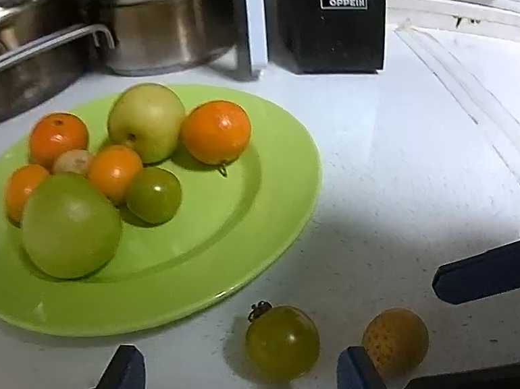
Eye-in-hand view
Operator: Making a two-panel strip of the black knife block at (329, 17) and the green apple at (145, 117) arranged as they are in the photo, which panel goes on the left, the black knife block at (329, 17) or the green apple?
[A] the black knife block [B] the green apple
Robot: [B]
Operator: Would swinging the camera left bring the green tomato at (152, 196) closer to the middle of the image?
[A] no [B] yes
Robot: [B]
Operator: Cropping steadily from the left border, which object starts losing pixels first: the green apple or the black knife block at (329, 17)?
[A] the green apple [B] the black knife block
Robot: [A]
Operator: A laser rangefinder at the camera fires one pulse that strikes both the green tomato at (152, 196) and the black knife block at (329, 17). Does the reflection off the green tomato at (152, 196) come back earlier?
[A] yes [B] no
Robot: [A]
